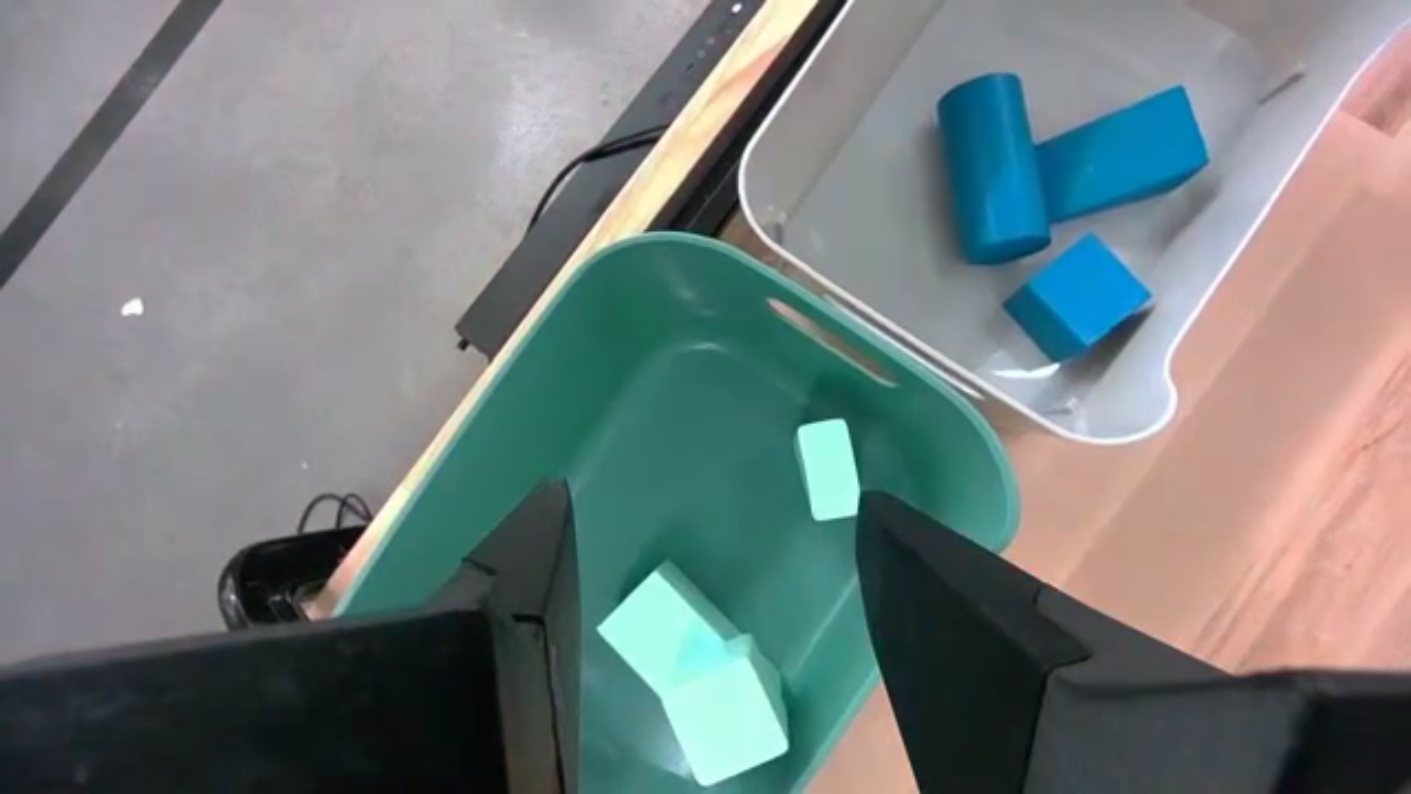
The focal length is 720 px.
more distant: the white bin at column 845, row 199 or the light teal block at column 825, row 440: the white bin
the teal bin at column 684, row 356 z distance from camera: 28.3 centimetres
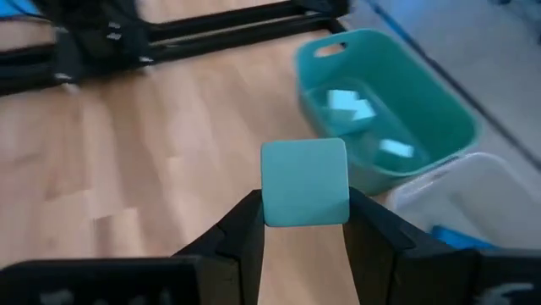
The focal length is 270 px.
the light teal block at column 305, row 186 z distance from camera: 9.4 centimetres
